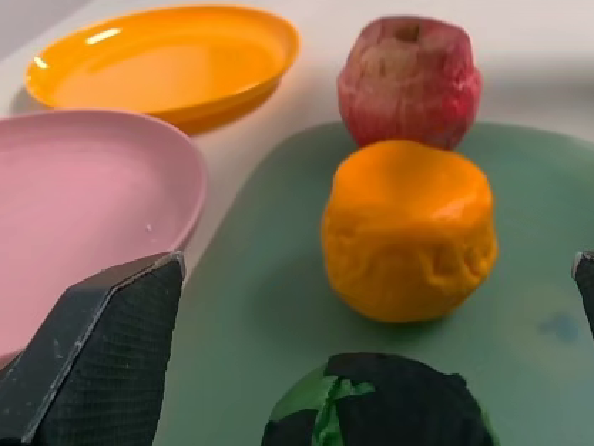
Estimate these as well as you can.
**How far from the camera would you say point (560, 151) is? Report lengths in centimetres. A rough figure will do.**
approx. 30 centimetres

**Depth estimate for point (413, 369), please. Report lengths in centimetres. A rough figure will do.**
approx. 14 centimetres

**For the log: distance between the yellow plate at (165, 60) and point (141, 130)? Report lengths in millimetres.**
approx. 154 millimetres

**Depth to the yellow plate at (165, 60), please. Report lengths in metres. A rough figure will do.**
approx. 0.45 metres

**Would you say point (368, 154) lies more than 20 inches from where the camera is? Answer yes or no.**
no

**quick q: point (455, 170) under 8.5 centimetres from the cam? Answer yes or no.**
no

